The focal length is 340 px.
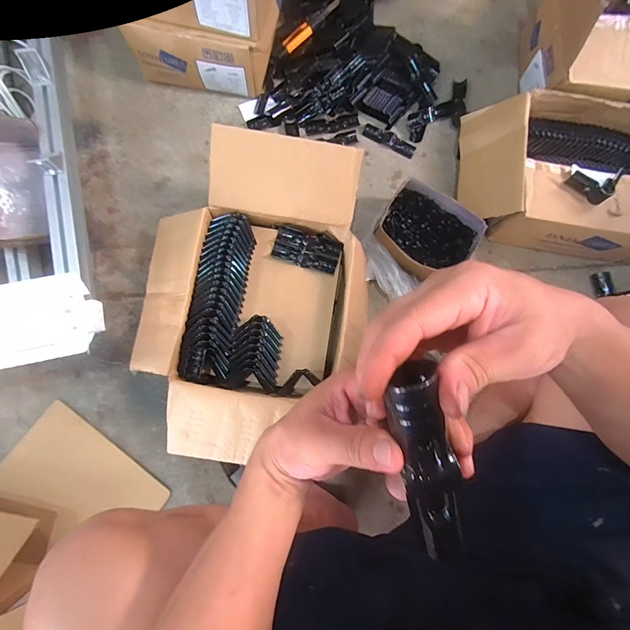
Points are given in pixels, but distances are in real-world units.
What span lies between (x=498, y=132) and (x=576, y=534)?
723 millimetres

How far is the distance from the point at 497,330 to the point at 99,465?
0.76m

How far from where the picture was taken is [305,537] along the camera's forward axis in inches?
15.05

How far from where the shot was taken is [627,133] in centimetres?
75.0

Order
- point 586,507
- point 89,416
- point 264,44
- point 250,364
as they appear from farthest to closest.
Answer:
1. point 264,44
2. point 89,416
3. point 250,364
4. point 586,507

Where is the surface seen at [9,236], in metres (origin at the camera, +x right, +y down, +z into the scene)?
(-0.611, -0.158, 0.676)

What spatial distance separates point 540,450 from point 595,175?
614 mm

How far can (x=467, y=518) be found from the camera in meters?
0.40

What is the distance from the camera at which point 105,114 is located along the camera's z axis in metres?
0.81

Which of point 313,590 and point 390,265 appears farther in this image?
point 390,265

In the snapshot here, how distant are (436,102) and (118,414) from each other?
1.01m

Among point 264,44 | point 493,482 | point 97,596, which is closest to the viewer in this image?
point 97,596

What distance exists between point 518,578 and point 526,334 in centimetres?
34.4

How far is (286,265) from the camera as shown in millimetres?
664

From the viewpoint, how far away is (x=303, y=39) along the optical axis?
31.81 inches

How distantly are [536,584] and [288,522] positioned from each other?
0.957 feet

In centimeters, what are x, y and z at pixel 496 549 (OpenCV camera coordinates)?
(20.6, 26.6, 38.4)

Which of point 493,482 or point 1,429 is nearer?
point 493,482

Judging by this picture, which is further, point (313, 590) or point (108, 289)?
point (108, 289)

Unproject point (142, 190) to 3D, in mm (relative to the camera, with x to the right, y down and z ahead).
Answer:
(-392, -283, 767)

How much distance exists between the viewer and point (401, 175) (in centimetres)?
79.7

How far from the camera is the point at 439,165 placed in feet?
2.63

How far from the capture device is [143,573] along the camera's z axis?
0.923ft
